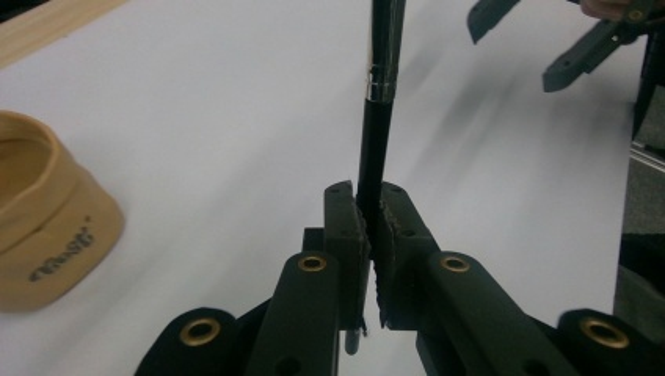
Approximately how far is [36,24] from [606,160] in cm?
57.2

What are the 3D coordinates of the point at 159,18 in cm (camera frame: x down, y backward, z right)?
(-17.4, -34.4, -17.7)

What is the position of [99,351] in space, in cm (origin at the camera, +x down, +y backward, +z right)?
(9.1, -18.8, -13.0)

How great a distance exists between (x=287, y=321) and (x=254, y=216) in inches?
7.37

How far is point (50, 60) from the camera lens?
30.1cm

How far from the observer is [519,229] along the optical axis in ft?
0.82

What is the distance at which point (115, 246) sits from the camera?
219mm

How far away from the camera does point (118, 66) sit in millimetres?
304

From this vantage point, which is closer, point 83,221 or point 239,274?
point 83,221

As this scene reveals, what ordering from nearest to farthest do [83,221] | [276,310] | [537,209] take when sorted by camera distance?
[276,310]
[83,221]
[537,209]

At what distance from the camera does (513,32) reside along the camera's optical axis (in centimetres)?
38.2

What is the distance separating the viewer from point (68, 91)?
0.929 feet

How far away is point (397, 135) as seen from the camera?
288 millimetres

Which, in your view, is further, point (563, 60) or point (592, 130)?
point (592, 130)

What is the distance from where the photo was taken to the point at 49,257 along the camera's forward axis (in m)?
0.17

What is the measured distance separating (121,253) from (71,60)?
8.03 inches

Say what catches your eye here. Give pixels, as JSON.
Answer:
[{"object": "silver ring", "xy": [381, 90]}]

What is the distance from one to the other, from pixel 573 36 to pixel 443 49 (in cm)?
16.6
